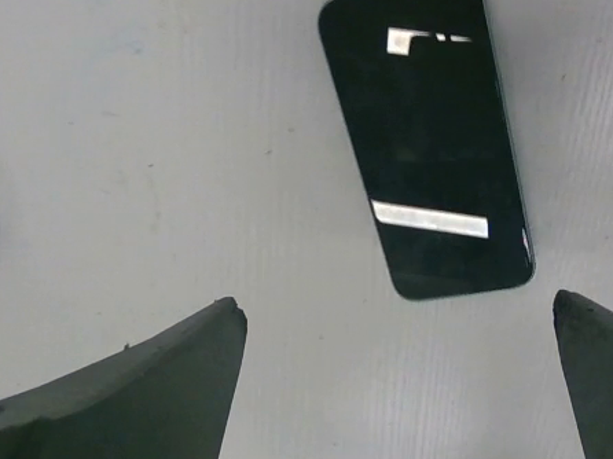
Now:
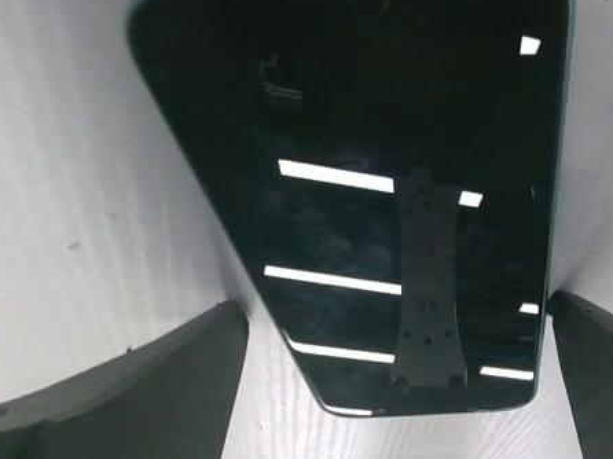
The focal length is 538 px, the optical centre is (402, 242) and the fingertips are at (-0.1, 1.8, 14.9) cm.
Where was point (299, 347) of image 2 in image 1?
[382, 220]
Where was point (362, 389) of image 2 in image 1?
[419, 262]
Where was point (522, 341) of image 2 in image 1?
[511, 207]
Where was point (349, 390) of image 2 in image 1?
[411, 264]
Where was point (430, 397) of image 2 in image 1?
[460, 275]
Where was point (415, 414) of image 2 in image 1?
[448, 295]
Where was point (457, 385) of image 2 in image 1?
[477, 257]
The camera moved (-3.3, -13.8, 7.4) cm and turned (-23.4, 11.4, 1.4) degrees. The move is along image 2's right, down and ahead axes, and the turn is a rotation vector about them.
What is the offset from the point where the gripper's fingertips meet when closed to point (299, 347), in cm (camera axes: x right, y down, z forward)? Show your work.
Match in image 1: (382, 220)
Lens distortion: small
Without the rotation = (382, 220) rotated by (23.4, -11.4, -1.4) degrees = (259, -21)
Disparity in y = -21 - 347 = -368 px
Pixels from centre = -21 - 242 = -263 px
Depth = (focal length × move down - pixels from centre × move ahead) / disparity = (538 × (-13.8) - (-263) × 7.4) / (-368) = (-7424.4 - (-1946.2)) / (-368) = -5478.2 / (-368) = 14.9 cm
Right of the camera = (x - centre x) × depth / focal length = (299 - 402) × 14.9 / 538 = -2.9 cm
Down from the camera = (y - centre y) × depth / focal length = (347 - 242) × 14.9 / 538 = 2.9 cm
Offset = (right, down, depth) - fingertips = (-2.9, 2.9, 14.9) - (-0.1, 1.8, 14.9) = (-2.8, 1.1, 0.0) cm
Would the fingertips close on that exact spot? maybe
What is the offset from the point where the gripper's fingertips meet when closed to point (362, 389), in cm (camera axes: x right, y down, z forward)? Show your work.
Match in image 1: (419, 262)
Lens distortion: small
Without the rotation = (419, 262) rotated by (23.4, -11.4, -1.4) degrees = (304, 31)
Disparity in y = 31 - 389 = -358 px
Pixels from centre = 31 - 242 = -211 px
Depth = (focal length × move down - pixels from centre × move ahead) / disparity = (538 × (-13.8) - (-211) × 7.4) / (-358) = (-7424.4 - (-1561.4)) / (-358) = -5863 / (-358) = 16.4 cm
Right of the camera = (x - centre x) × depth / focal length = (362 - 402) × 16.4 / 538 = -1.2 cm
Down from the camera = (y - centre y) × depth / focal length = (389 - 242) × 16.4 / 538 = 4.5 cm
Offset = (right, down, depth) - fingertips = (-1.2, 4.5, 16.4) - (-0.1, 1.8, 14.9) = (-1.1, 2.7, 1.5) cm
Would the fingertips close on that exact spot? no
